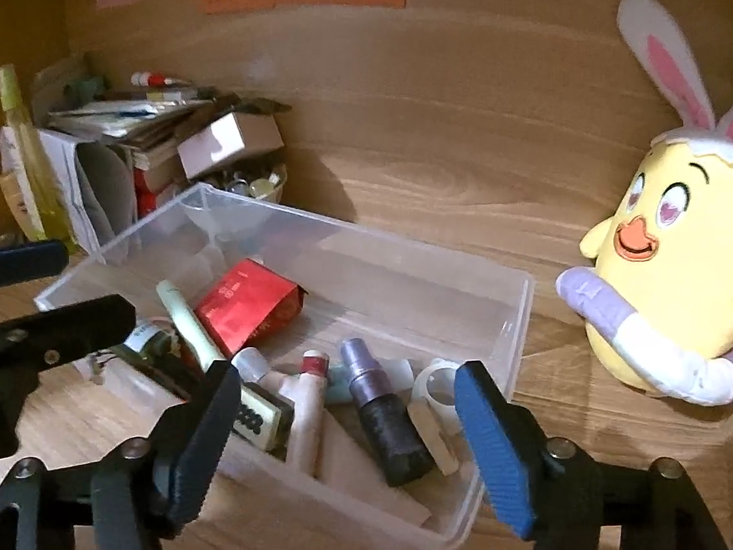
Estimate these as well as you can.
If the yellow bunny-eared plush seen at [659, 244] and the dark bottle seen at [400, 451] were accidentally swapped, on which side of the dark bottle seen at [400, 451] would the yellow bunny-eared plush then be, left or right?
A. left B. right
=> A.
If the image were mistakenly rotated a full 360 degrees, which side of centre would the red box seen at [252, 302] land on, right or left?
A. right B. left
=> B.
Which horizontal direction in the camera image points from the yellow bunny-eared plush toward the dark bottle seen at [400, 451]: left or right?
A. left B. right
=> A.
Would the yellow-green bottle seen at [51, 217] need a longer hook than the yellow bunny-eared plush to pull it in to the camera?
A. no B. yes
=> B.
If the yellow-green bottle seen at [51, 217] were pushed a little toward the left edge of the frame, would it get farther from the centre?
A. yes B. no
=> A.
